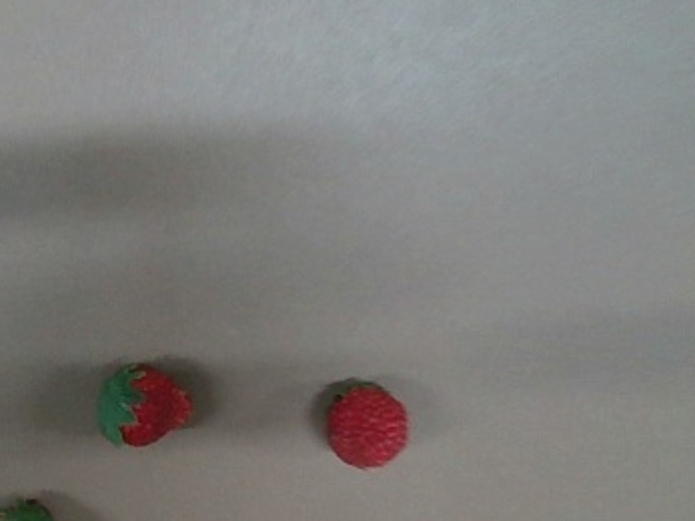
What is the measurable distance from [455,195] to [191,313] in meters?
0.112

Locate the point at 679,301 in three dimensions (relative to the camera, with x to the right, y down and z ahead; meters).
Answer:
(0.130, 0.016, 0.323)

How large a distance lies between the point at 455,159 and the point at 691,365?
13.0 centimetres

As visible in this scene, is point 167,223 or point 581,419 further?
point 581,419

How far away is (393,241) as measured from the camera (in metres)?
0.304

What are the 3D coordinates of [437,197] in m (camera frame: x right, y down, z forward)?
(0.033, -0.024, 0.303)

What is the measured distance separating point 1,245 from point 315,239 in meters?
0.121

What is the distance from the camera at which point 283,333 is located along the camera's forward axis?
306 mm

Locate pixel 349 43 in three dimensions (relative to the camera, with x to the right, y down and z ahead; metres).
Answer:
(0.000, -0.079, 0.287)

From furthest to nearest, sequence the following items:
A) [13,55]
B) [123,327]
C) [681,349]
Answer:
[681,349], [123,327], [13,55]

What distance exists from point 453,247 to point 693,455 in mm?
137

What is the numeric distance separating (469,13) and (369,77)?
1.66 inches

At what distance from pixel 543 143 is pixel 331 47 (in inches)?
3.46

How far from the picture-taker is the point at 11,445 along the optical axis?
302mm

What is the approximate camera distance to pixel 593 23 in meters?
0.296

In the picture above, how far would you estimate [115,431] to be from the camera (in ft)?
0.920

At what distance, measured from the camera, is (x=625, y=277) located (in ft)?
1.045

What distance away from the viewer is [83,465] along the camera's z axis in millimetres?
307

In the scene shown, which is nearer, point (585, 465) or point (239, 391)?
point (239, 391)

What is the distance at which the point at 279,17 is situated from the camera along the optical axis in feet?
0.924

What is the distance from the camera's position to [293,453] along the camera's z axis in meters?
0.317

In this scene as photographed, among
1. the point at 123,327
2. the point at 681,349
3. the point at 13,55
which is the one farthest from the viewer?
the point at 681,349

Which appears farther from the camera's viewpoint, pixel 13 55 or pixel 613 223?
pixel 613 223
